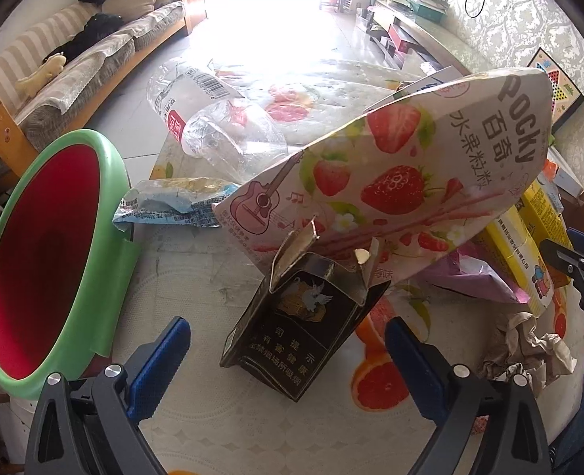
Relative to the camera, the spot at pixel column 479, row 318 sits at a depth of 13.4 centimetres.
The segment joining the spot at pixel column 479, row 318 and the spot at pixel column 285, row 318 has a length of 14.8 centimetres.
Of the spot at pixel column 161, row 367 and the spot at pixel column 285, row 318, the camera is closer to the spot at pixel column 161, row 367.
